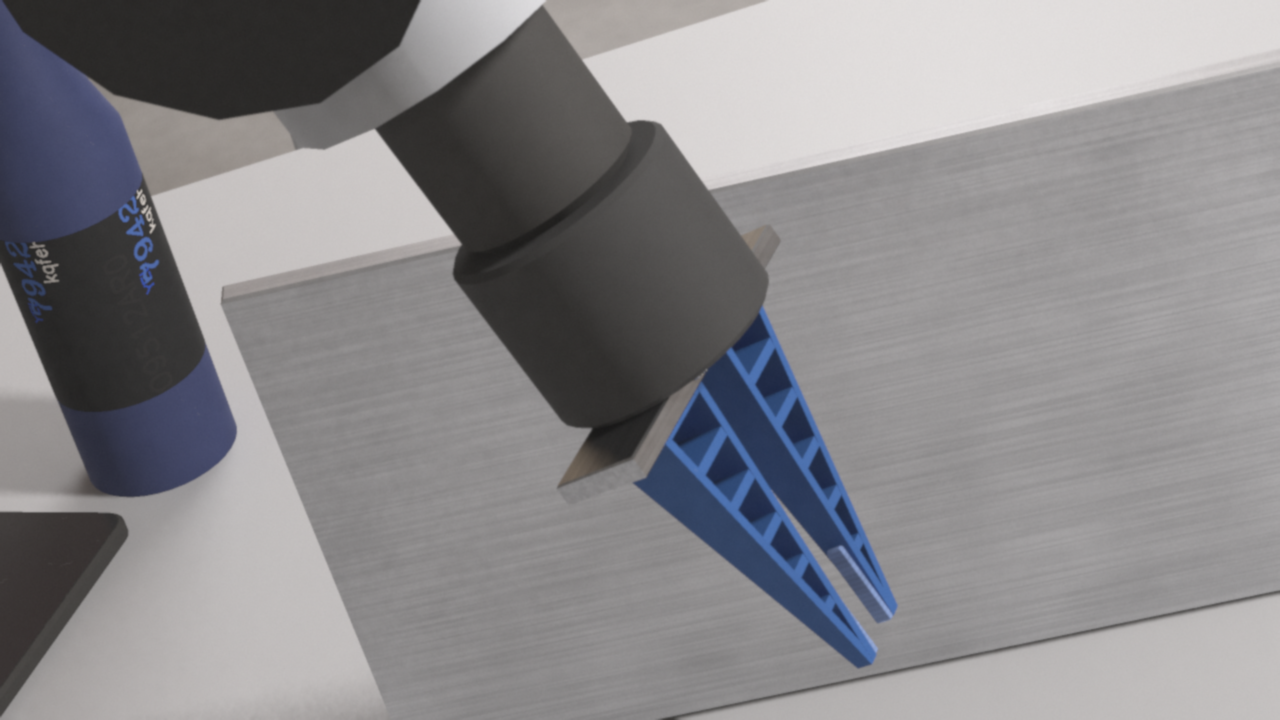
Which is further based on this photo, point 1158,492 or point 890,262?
point 1158,492

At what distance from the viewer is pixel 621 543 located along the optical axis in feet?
2.842

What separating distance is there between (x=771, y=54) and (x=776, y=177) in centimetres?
50.3

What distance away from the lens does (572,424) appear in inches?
26.82

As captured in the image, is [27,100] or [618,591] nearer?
[618,591]

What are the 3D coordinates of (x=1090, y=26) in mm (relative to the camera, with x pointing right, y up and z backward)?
(192, 142, -1235)

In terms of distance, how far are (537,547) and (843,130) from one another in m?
0.393

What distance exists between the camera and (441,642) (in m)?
0.887

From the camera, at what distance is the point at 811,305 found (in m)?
0.814

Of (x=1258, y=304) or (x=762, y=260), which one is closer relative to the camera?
(x=762, y=260)

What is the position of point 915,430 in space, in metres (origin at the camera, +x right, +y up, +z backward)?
(0.080, -0.021, -0.846)

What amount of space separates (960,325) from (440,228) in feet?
1.433

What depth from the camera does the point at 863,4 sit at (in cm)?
130.2

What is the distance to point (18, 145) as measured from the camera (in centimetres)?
102.2

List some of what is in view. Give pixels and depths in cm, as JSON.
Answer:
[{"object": "laptop", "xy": [939, 363], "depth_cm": 83.0}]

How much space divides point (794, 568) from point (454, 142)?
0.445 ft

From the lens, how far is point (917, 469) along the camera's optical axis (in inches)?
33.67

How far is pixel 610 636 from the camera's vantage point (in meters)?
0.890
